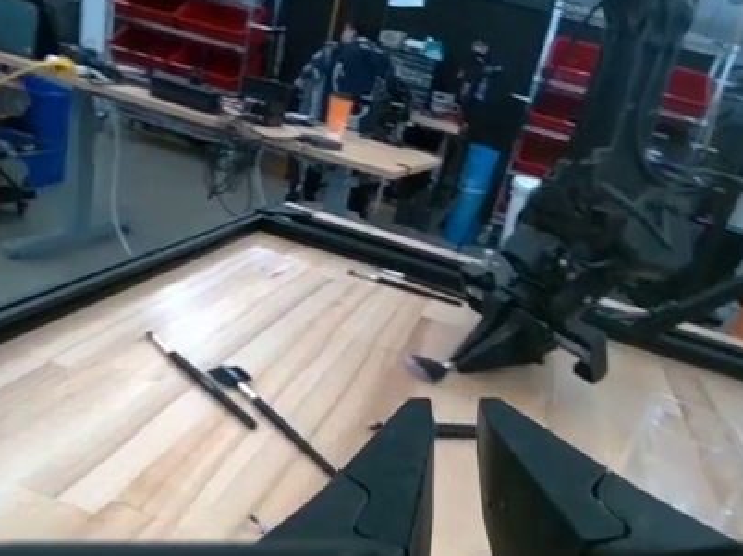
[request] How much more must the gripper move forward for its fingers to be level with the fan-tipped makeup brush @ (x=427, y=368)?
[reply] 40.0 centimetres
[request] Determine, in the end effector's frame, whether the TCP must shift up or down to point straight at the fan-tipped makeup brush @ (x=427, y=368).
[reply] down
